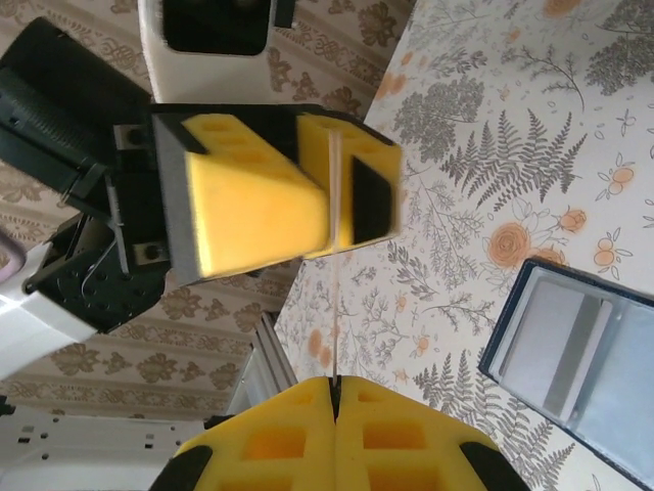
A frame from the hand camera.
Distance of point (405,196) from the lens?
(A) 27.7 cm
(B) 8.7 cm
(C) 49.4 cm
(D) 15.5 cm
C
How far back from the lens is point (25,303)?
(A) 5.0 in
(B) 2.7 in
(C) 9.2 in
C
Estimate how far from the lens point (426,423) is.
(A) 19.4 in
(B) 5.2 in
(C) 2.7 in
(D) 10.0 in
C
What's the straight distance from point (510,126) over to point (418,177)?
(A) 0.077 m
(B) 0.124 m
B
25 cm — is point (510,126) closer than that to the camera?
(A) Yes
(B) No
B
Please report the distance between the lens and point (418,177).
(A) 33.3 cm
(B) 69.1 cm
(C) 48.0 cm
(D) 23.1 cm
C
